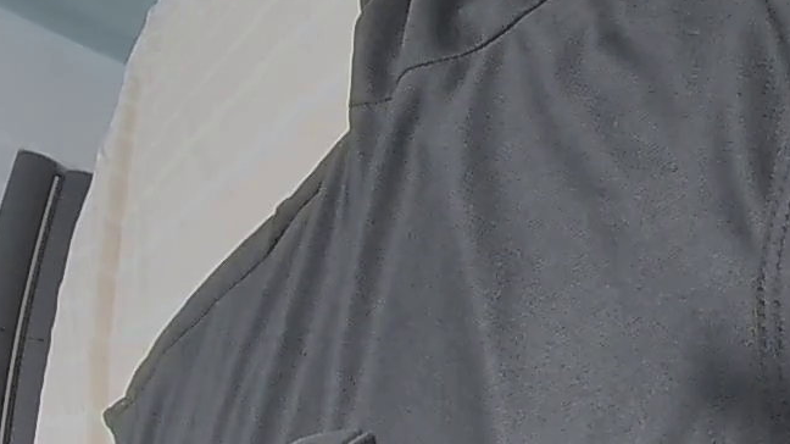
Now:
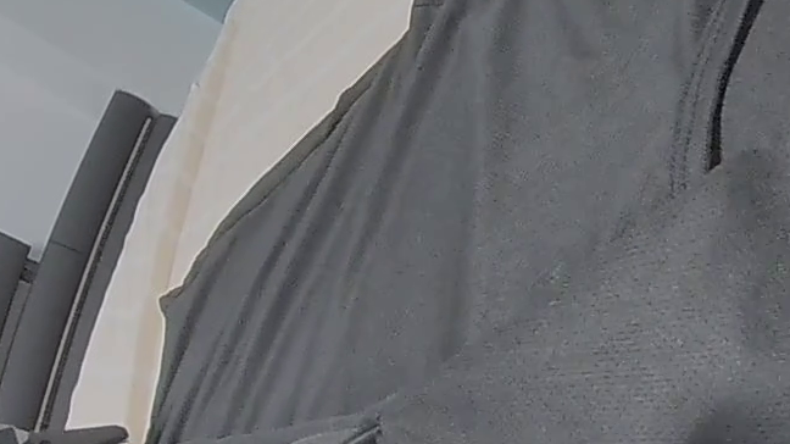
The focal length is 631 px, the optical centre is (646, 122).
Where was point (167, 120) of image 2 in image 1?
[77, 179]
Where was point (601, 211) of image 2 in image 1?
[667, 418]
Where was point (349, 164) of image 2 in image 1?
[303, 301]
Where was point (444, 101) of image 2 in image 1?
[413, 235]
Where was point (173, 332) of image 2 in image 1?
out of view
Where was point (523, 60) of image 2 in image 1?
[510, 190]
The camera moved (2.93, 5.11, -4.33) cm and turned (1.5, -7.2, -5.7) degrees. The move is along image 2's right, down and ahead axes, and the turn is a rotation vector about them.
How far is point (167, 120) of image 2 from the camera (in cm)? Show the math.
Same point in image 1: (77, 179)
Lens distortion: too large to triangulate
Estimated depth: about 197.9 cm
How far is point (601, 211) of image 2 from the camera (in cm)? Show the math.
Same point in image 1: (667, 418)
Lens distortion: too large to triangulate
Estimated depth: about 18.7 cm
